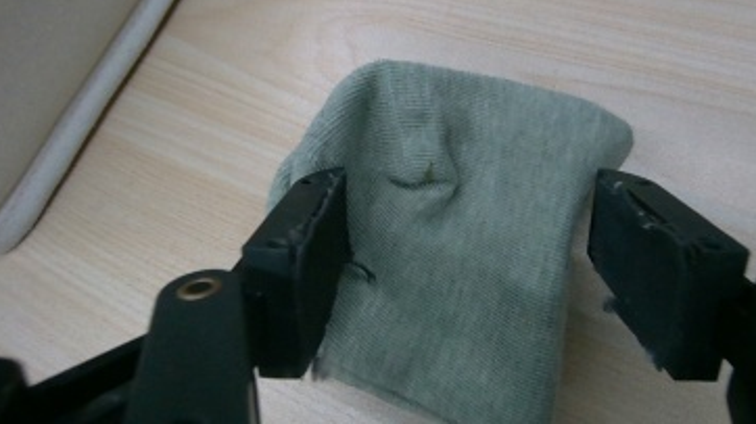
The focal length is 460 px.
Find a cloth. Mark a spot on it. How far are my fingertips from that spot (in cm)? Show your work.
Where the fingertips would meet: at (465, 199), depth ≈ 11.2 cm
Cloth: at (470, 153), depth ≈ 10.9 cm
Ahead = object depth − fingertip depth = 10.9 − 11.2 = -0.3 cm
Right of the fingertips ≈ 0.1 cm
Down from the fingertips ≈ -1.1 cm
Distance = √(ahead² + right² + down²) = √((-0.3)² + 0.1² + (-1.1)²) = 1.1 cm
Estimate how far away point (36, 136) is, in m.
0.166
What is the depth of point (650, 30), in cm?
14.8
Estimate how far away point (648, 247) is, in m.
0.076
